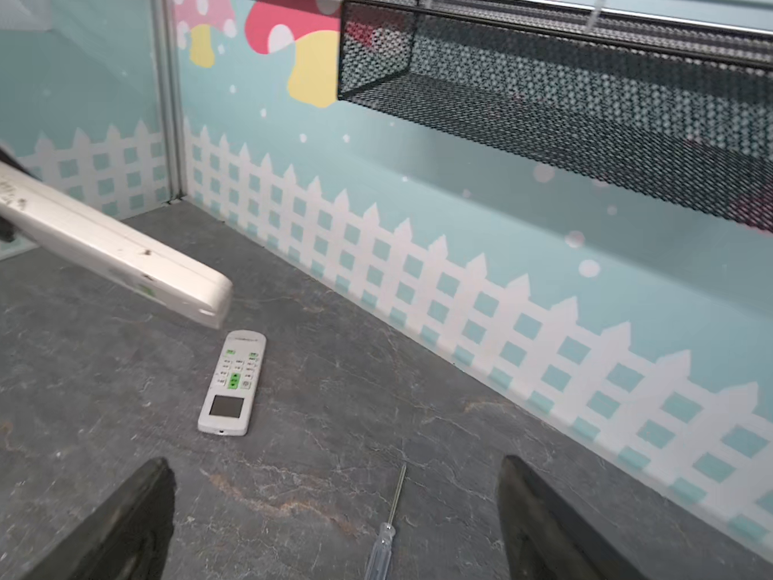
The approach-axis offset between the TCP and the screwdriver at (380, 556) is 15 cm.
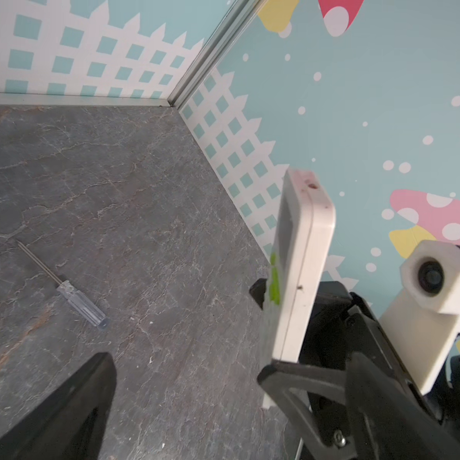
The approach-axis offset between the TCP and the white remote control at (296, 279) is 3 cm.
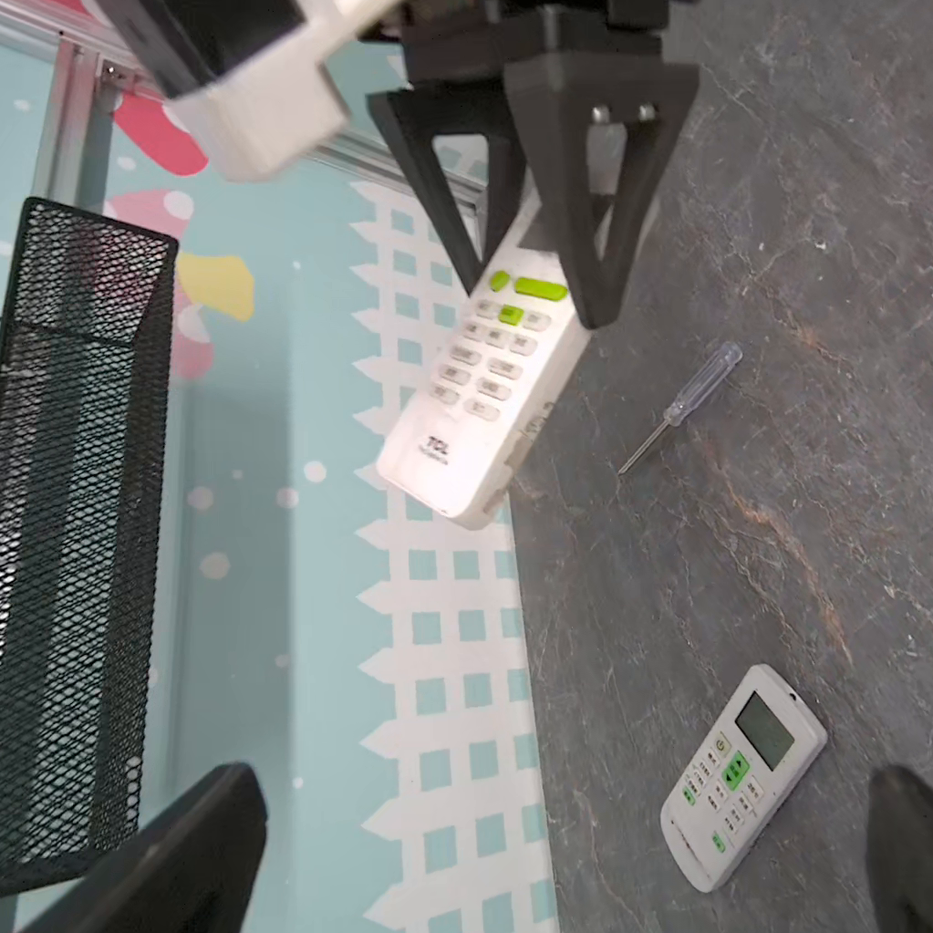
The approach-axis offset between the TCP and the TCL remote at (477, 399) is 14 cm.
